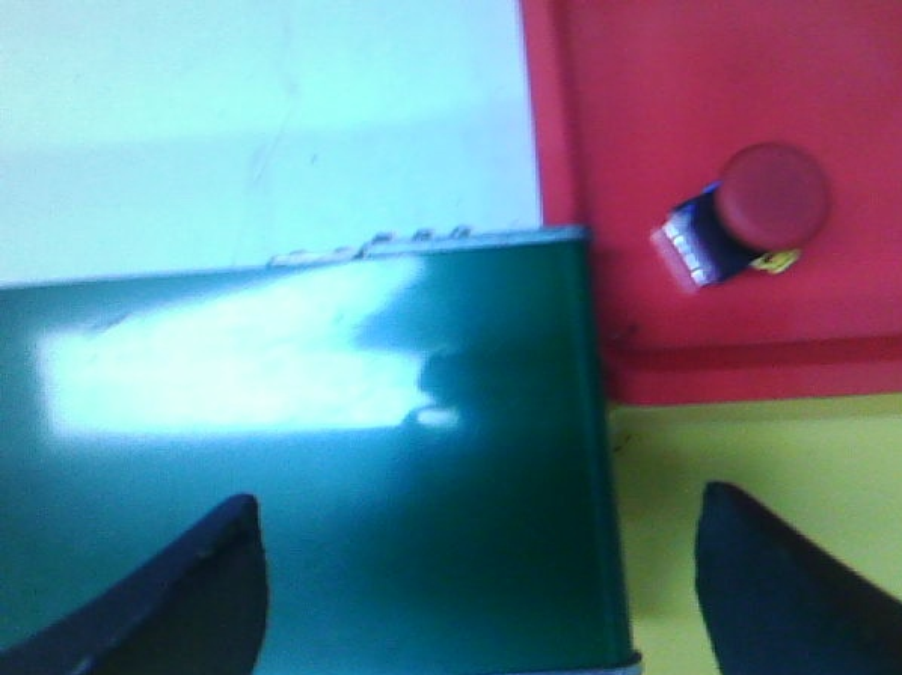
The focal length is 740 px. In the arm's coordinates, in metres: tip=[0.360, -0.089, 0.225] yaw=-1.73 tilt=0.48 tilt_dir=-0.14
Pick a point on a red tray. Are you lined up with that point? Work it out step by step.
Red tray: pixel (652, 89)
Spot straight below the gripper: (497, 485)
Offset right in the image ≈ 0.073 m
Offset up in the image ≈ 0.170 m
Image right, in the arm's axes = (cos(yaw), sin(yaw)) = (cos(-1.73), sin(-1.73)) = (-0.159, -0.987)
Image up, in the arm's axes = (-sin(yaw), cos(yaw)) = (0.987, -0.159)
Move = offset right × image right + offset up × image up = 0.073 × (-0.159, -0.987) + 0.170 × (0.987, -0.159) = (0.156, -0.099) m
Goal = tip + move = (0.360, -0.089) + (0.156, -0.099) = (0.516, -0.188) m
Distance to move = √(0.156² + (-0.099)²) = 0.185 m
Lined up (within 0.02 m)? 0.185 ≥ 0.02, so no
